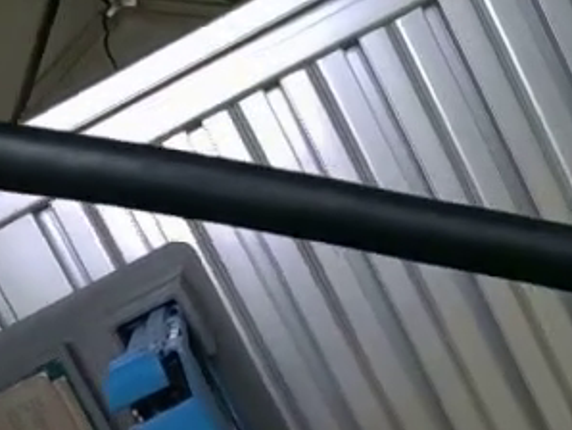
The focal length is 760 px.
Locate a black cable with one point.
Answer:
(202, 187)

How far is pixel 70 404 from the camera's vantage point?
1.051 feet

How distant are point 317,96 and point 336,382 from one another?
133 millimetres

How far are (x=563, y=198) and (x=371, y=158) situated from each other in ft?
0.299

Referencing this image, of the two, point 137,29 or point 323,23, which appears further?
point 137,29

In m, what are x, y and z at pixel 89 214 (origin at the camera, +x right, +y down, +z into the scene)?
(-0.091, 0.000, 0.343)

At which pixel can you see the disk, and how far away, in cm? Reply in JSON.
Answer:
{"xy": [164, 411], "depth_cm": 18.8}

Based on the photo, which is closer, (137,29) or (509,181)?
(509,181)

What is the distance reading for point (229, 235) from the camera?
348 mm

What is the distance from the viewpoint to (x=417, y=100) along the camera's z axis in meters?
0.358

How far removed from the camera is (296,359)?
35.3cm

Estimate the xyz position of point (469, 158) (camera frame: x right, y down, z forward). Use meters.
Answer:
(0.083, -0.025, 0.361)

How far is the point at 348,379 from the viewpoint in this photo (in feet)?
1.168

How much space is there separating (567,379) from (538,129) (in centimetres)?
11.8

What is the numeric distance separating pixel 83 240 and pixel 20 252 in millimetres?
30

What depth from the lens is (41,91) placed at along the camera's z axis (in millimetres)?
1084

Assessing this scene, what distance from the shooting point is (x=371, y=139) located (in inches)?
14.03

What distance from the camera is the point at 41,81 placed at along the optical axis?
1.082 metres

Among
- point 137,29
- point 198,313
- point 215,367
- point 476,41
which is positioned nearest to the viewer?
point 198,313
